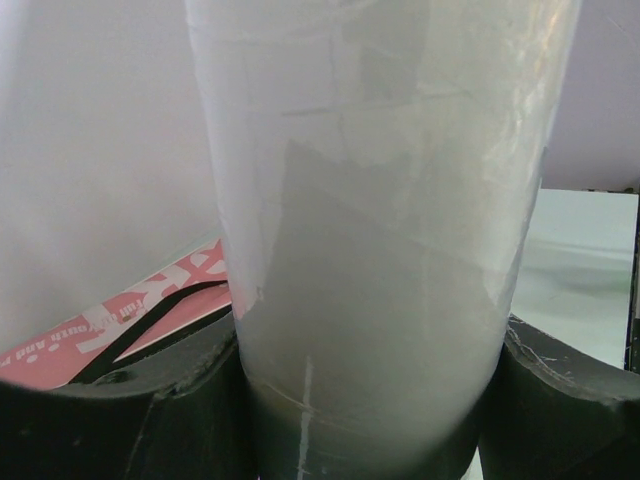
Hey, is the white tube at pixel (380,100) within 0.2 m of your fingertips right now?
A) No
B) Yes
B) Yes

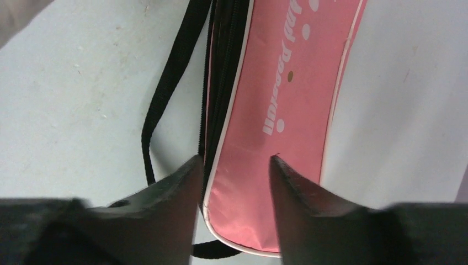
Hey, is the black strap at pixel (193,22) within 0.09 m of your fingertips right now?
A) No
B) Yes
A) No

